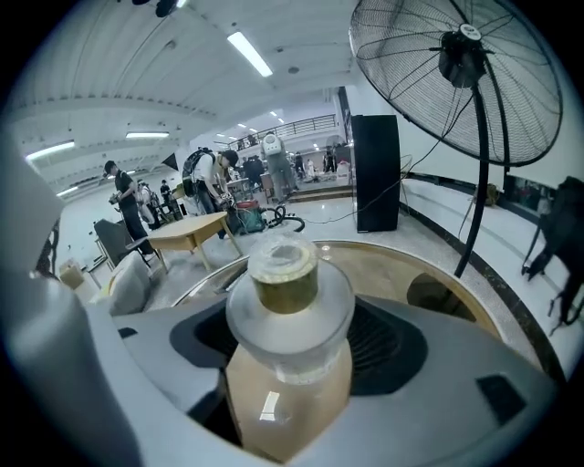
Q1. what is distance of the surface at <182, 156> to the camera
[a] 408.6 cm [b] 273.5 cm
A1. a

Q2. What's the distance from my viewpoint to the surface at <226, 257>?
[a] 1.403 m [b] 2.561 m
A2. a

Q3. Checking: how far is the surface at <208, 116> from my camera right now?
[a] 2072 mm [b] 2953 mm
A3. b

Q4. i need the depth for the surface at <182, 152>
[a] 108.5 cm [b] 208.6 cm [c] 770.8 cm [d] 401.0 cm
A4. d

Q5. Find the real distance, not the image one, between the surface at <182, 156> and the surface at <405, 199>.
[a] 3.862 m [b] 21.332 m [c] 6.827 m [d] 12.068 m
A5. c

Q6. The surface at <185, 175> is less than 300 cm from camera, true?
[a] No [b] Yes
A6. b

